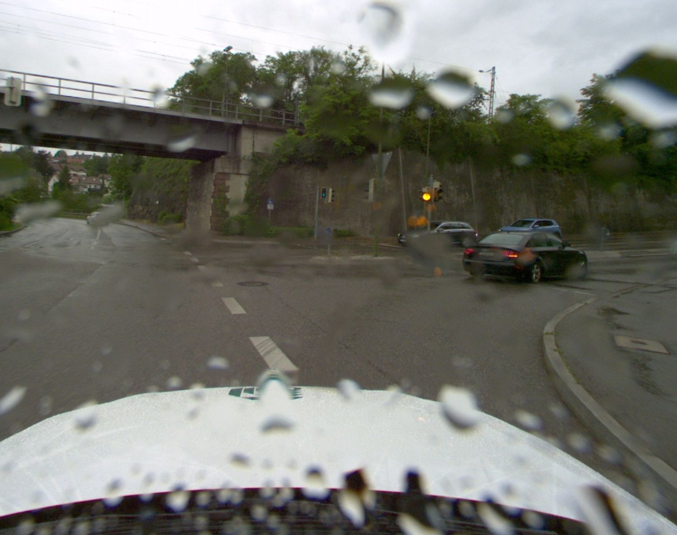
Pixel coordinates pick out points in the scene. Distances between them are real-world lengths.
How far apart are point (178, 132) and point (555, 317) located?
89.6 ft

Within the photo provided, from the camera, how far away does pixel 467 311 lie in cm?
853

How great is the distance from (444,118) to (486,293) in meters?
22.0

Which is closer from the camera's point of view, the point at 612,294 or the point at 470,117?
the point at 612,294

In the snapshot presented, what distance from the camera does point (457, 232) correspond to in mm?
26148

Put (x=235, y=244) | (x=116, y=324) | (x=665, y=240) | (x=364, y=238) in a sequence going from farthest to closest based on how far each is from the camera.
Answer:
1. (x=665, y=240)
2. (x=364, y=238)
3. (x=235, y=244)
4. (x=116, y=324)

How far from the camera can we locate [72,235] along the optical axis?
30215 millimetres

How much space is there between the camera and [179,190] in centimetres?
4455

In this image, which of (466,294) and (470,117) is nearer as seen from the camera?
(466,294)

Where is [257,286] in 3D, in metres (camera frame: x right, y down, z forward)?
(-1.94, 0.44, 10.24)

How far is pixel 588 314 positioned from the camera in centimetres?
840

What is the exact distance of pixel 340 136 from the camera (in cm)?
2774

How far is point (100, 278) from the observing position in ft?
35.4

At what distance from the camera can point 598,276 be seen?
50.2 feet

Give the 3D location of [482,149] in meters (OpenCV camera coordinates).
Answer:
(9.60, -8.20, 32.34)

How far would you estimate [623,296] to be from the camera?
11.1m

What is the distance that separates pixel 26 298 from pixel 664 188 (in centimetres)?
5002

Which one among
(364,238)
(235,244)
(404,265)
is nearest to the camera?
(404,265)

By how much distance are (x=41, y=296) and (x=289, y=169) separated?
23343 millimetres

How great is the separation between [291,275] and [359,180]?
18249mm

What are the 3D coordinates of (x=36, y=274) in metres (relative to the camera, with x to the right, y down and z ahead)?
(-8.46, 0.26, 11.14)

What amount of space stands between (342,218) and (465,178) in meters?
9.30

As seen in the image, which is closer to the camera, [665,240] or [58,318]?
[58,318]
